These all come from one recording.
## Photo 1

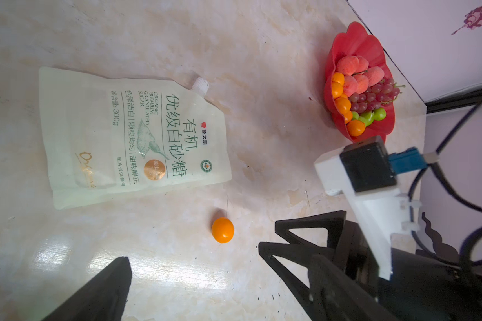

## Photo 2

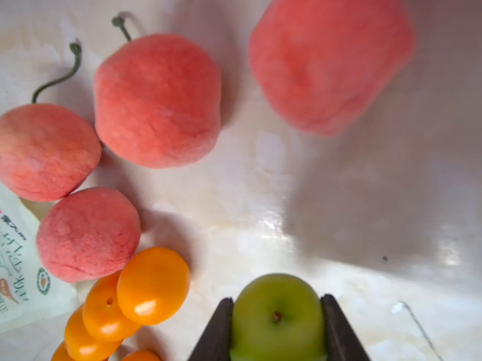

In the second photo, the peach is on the left.
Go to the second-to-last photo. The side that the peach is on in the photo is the right.
